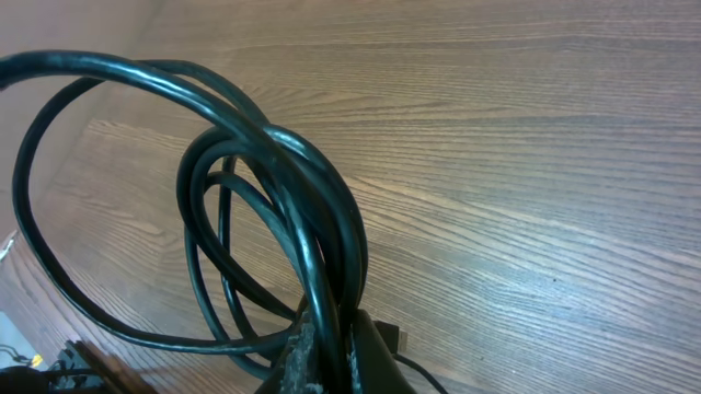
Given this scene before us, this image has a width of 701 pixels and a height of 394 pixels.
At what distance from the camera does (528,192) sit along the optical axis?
35.5 cm

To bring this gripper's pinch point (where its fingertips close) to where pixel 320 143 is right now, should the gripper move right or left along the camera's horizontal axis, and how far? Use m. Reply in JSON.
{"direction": "left", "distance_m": 0.038}

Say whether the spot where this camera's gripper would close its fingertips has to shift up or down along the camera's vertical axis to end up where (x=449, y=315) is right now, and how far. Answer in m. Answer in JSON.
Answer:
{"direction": "down", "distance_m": 0.082}

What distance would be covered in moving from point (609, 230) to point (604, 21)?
243 mm

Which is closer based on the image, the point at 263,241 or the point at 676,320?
the point at 676,320

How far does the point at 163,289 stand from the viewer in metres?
0.526

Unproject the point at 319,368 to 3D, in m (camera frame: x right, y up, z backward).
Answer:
(-0.005, -0.030, -0.062)

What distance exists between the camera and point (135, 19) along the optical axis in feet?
2.936

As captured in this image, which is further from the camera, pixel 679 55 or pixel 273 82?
pixel 273 82

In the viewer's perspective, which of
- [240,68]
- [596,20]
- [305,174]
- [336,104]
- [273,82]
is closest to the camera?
[305,174]

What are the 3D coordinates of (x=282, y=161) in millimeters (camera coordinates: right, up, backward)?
(-15, 8, -83)

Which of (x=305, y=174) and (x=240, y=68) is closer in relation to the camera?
(x=305, y=174)

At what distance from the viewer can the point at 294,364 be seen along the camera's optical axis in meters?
0.063

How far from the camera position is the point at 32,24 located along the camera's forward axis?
744mm

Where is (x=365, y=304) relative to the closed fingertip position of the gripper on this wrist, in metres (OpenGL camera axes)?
(0.019, -0.083, -0.288)

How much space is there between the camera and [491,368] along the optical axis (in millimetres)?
312

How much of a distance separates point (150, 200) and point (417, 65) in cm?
50.0

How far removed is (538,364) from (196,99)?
33.6cm

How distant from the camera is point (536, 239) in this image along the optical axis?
336 millimetres

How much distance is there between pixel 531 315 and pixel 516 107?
0.729 feet

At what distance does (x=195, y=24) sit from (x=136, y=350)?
2.234 feet

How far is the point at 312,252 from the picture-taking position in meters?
0.083

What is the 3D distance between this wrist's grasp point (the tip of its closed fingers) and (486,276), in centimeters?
28.5

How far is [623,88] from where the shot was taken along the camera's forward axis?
35.5cm

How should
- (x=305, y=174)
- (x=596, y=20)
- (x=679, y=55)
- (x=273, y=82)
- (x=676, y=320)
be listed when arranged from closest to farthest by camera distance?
(x=305, y=174)
(x=676, y=320)
(x=679, y=55)
(x=596, y=20)
(x=273, y=82)

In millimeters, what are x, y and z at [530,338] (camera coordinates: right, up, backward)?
(160, -125, -308)

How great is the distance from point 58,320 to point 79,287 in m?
0.061
